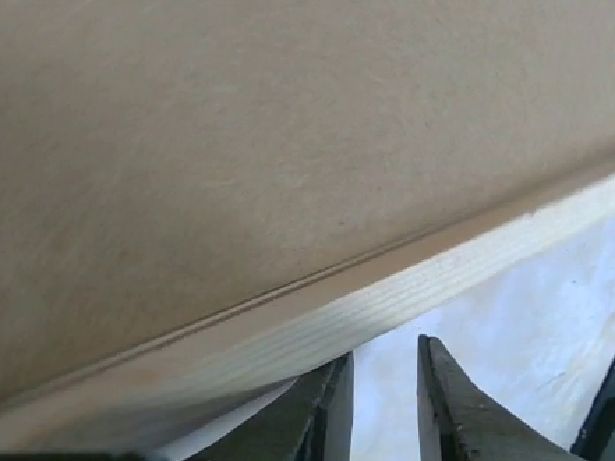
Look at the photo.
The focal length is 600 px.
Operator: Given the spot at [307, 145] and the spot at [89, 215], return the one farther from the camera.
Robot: the spot at [307, 145]
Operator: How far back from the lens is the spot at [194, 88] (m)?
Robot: 0.105m
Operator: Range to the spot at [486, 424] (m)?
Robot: 0.089m
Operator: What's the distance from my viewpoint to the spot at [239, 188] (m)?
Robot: 0.116m
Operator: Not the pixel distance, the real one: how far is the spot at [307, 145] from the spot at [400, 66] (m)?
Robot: 0.027m
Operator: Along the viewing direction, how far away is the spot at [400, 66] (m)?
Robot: 0.129m
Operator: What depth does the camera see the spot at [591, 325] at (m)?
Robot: 0.243m
